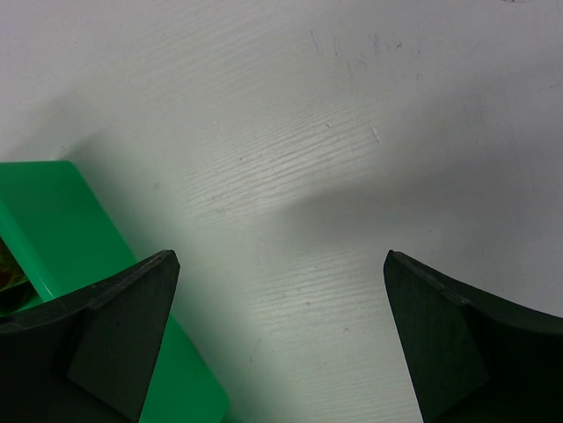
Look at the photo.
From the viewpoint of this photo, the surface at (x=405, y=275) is 122 millimetres away.
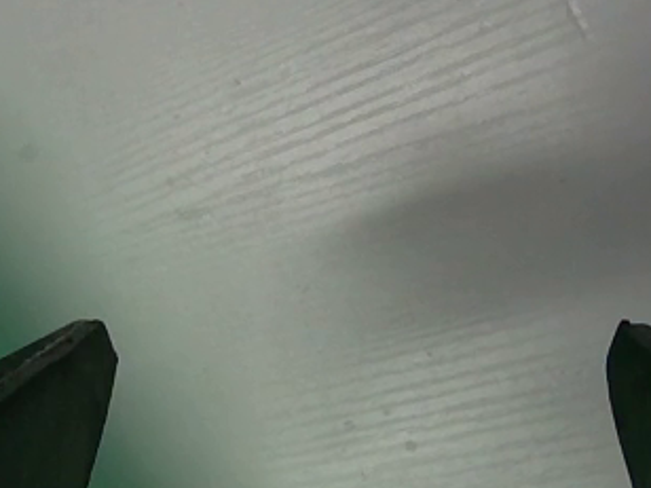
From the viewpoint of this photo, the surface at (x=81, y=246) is 241 millimetres away.
